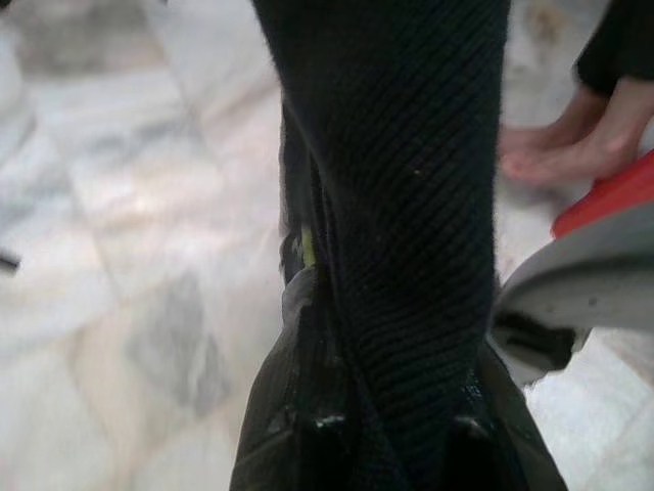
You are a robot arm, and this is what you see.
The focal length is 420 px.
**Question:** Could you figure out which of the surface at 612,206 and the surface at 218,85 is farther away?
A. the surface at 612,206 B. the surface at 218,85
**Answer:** B

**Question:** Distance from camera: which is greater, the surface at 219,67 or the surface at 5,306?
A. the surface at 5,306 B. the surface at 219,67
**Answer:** B

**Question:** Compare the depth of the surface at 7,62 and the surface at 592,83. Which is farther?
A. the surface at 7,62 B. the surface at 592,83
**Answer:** A

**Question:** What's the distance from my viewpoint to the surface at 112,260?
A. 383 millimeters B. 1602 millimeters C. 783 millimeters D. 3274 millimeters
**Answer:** C

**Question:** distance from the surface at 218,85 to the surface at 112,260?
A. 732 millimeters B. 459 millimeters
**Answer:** B

